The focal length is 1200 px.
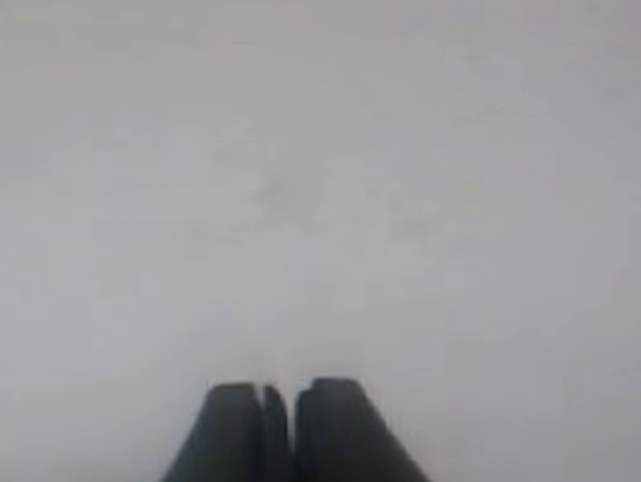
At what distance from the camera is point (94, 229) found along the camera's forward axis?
300 millimetres

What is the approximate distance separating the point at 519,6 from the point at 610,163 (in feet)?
0.171

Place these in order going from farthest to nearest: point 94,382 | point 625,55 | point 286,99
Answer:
point 625,55 → point 286,99 → point 94,382

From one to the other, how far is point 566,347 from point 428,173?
2.39 inches

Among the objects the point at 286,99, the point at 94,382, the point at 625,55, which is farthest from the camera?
the point at 625,55

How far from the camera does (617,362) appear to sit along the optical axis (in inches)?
13.30

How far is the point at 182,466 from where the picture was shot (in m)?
0.099

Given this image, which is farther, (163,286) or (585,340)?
(585,340)

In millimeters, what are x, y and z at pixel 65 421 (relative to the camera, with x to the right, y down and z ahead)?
(-61, 43, 289)

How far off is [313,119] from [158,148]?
0.142ft

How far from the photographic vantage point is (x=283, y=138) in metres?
0.320

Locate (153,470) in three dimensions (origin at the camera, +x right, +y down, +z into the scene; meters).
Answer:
(-0.041, 0.056, 0.294)

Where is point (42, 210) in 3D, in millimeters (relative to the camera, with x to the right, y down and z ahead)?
(-69, -8, 297)

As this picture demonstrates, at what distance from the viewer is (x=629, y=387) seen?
338 mm

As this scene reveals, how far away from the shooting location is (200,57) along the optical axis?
1.038 feet

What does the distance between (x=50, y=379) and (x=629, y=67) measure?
18.9cm

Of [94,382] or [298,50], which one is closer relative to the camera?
[94,382]

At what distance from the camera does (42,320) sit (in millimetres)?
292

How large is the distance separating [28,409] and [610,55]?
7.59 inches

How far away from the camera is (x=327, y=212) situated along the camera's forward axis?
320mm

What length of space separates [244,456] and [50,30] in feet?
0.745

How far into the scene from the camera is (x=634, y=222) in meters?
0.347
